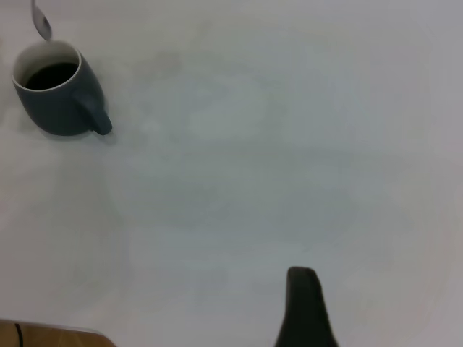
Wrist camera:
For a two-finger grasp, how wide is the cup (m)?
Around 0.096 m
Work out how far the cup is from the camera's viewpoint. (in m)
Around 0.524 m
